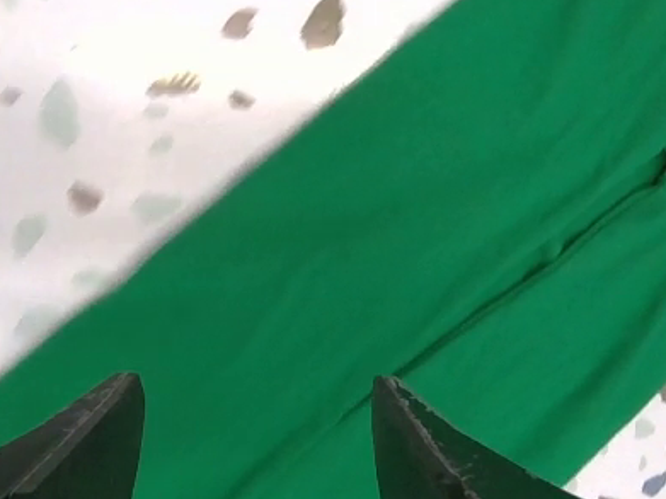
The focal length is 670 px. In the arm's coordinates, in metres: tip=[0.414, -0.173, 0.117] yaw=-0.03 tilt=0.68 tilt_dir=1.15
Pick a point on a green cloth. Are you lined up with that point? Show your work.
Green cloth: pixel (525, 218)
Going straight down, the gripper lands at: (180, 280)
Gap right in the image ≈ 0.148 m
Gap up in the image ≈ 0.019 m
Image right, in the arm's axes = (cos(yaw), sin(yaw)) = (cos(-0.03), sin(-0.03)) = (1.000, -0.030)
Image up, in the arm's axes = (-sin(yaw), cos(yaw)) = (0.030, 1.000)
Move = gap right × image right + gap up × image up = 0.148 × (1.000, -0.030) + 0.019 × (0.030, 1.000) = (0.149, 0.015) m
Target = tip + move = (0.414, -0.173) + (0.149, 0.015) = (0.563, -0.158) m
Distance to move = √(0.149² + 0.015²) = 0.150 m
Lined up (within 0.02 m)? 0.150 ≥ 0.02, so no
